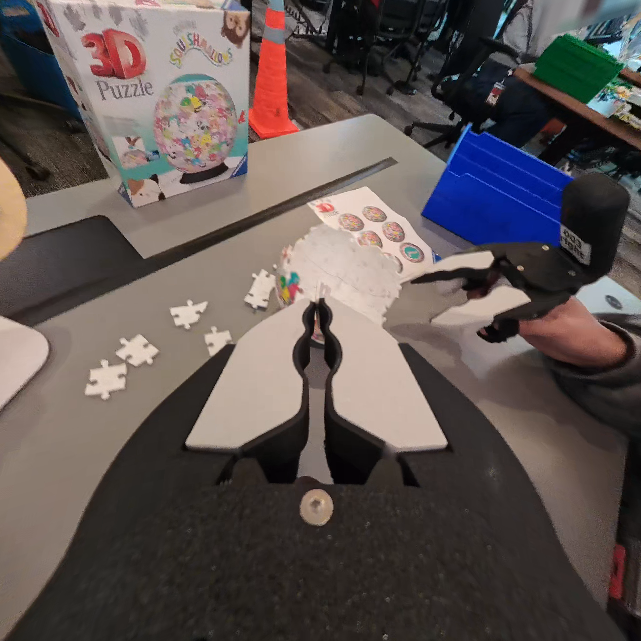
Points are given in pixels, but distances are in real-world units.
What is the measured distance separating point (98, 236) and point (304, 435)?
39.8cm

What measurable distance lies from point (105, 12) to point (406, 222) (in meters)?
0.439

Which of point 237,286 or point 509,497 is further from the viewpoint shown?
point 237,286

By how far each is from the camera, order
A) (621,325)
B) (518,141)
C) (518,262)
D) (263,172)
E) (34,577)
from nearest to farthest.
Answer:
(34,577), (518,262), (621,325), (263,172), (518,141)

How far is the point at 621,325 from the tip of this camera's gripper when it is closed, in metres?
0.409

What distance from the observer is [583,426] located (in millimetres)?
360

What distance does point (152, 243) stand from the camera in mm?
347

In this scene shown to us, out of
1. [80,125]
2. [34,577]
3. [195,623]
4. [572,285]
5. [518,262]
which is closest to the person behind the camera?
[195,623]

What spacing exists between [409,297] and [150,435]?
0.389m

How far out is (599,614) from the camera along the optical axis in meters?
0.041

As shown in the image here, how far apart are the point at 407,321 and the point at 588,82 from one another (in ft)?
5.156

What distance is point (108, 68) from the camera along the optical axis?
0.255 meters

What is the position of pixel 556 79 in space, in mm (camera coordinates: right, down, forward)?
(1015, -1038, 1158)

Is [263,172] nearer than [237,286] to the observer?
No

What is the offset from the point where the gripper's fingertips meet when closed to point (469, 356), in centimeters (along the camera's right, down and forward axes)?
(20.9, 5.9, 23.2)

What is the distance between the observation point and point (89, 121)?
29.2cm

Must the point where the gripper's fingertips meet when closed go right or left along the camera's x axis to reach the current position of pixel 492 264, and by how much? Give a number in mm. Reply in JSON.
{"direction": "right", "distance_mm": 196}

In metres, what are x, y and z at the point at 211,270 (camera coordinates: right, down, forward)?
(-0.140, -0.064, 0.347)

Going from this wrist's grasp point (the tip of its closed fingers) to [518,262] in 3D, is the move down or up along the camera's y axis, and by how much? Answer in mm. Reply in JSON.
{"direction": "up", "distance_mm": 52}

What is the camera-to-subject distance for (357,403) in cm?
7.3

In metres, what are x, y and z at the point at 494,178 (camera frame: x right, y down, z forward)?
(0.373, -0.305, 0.578)

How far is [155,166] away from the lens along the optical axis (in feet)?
1.142

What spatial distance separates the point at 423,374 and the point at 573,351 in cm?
33.6

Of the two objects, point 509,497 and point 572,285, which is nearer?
point 509,497

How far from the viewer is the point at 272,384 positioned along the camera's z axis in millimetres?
79

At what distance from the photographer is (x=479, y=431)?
2.61 inches

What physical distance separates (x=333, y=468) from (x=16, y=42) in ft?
7.020
